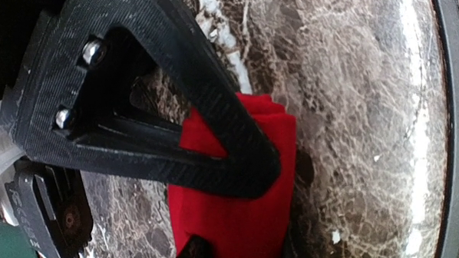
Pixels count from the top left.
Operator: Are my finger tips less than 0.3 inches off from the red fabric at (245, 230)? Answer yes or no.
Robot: no
